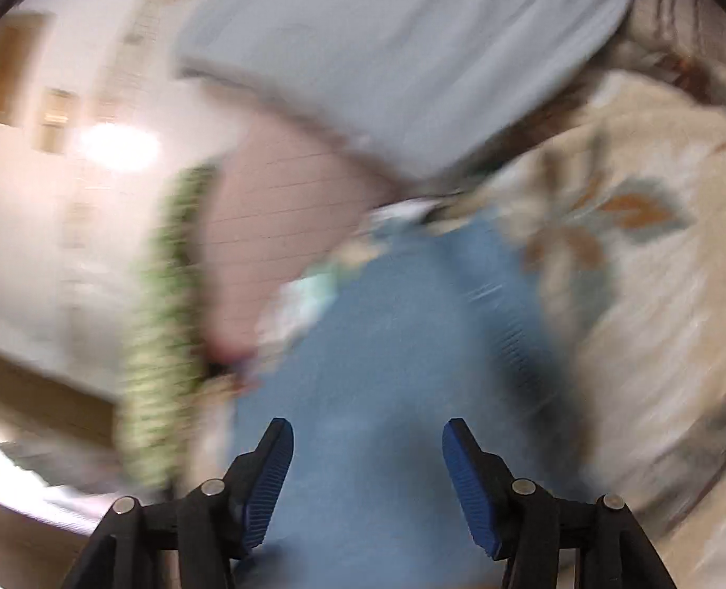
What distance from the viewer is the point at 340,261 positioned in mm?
399

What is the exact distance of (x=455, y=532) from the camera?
0.16 meters

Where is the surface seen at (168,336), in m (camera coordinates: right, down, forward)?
(-0.331, 0.061, 0.475)

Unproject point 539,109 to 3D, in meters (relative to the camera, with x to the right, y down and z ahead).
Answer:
(0.149, -0.166, 0.216)

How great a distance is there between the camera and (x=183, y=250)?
487mm

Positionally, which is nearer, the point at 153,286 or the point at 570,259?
the point at 570,259

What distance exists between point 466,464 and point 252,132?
18.40 inches

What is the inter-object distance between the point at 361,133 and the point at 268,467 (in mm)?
232

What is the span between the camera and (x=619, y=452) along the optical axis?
0.12 meters

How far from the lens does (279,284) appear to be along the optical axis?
0.46 m

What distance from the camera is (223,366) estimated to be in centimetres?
59.6

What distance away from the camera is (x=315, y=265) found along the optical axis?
428 millimetres

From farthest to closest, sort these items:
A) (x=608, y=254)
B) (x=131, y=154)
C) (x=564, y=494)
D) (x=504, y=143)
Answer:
(x=131, y=154) → (x=504, y=143) → (x=608, y=254) → (x=564, y=494)

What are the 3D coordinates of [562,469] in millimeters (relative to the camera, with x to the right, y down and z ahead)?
(109, 91, 131)

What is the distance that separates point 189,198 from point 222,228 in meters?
0.19

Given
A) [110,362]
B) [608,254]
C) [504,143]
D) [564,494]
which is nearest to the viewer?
[564,494]

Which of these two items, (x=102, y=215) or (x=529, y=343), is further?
(x=102, y=215)

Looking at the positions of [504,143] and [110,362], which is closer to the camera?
[504,143]

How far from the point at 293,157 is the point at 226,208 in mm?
136

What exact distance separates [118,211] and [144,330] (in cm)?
43.8

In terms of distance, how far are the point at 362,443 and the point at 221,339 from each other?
39.1 cm

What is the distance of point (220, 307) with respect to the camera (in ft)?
1.66

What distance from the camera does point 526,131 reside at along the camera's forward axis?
22.3 centimetres
